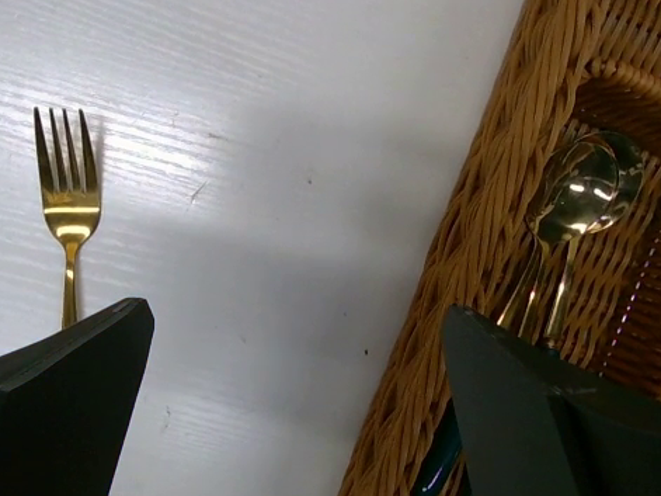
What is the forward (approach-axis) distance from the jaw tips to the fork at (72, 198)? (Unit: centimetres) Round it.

Around 8 centimetres

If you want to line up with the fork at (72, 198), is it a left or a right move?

Left

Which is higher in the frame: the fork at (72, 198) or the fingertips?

The fork at (72, 198)

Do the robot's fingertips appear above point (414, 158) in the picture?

No

